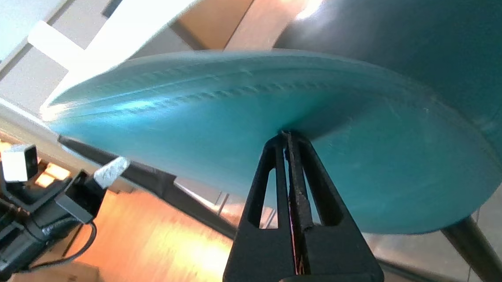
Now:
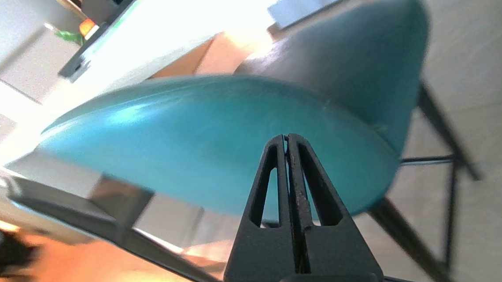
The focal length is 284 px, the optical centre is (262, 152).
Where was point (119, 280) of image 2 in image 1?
[159, 228]
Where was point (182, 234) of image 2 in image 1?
[219, 192]
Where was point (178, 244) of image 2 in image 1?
[215, 201]
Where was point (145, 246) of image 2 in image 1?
[185, 200]
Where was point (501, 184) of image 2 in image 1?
out of view
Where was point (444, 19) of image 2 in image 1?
out of view
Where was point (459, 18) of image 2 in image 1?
out of view
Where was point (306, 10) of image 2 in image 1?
out of view
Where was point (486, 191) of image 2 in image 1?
out of view
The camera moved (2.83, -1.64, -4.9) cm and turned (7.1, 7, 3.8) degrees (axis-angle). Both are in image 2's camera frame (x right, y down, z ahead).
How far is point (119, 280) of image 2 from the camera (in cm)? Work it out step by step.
Match in image 1: (159, 228)
Lens distortion: small
Corrected for the turn = (159, 228) rotated by (-7.1, -7, -3.8) degrees = (119, 281)
Disparity in y = 281 - 280 = 1 px, too small to triangulate
Estimated depth ≈ 158.7 cm
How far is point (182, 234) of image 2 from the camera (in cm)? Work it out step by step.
Match in image 1: (219, 192)
Lens distortion: small
Corrected for the turn = (219, 192) rotated by (-7.1, -7, -3.8) degrees = (185, 234)
Disparity in x = 185 - 182 = 3 px, too small to triangulate
Estimated depth ≈ 145.7 cm
